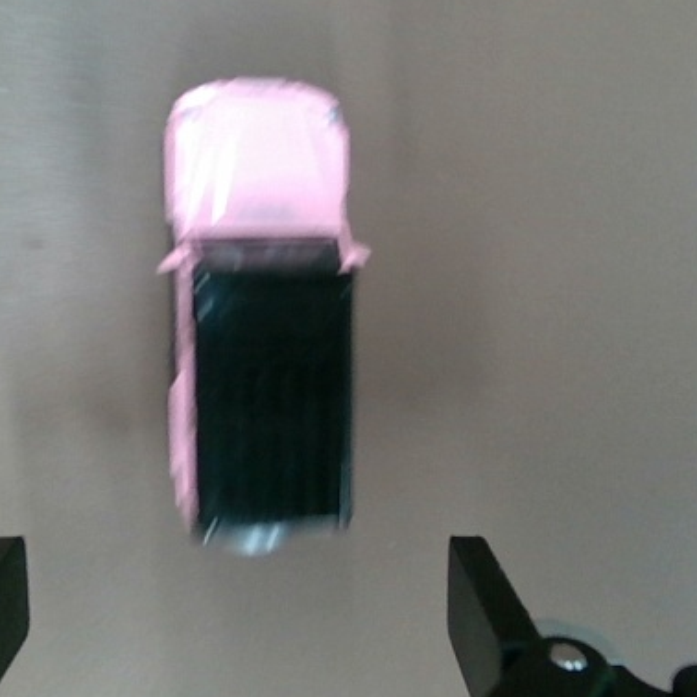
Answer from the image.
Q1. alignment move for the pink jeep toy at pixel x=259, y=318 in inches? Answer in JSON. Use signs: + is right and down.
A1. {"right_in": 0.2, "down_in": -2.1}

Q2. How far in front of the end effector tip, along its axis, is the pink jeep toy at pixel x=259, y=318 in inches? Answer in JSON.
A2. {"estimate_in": 0.2}

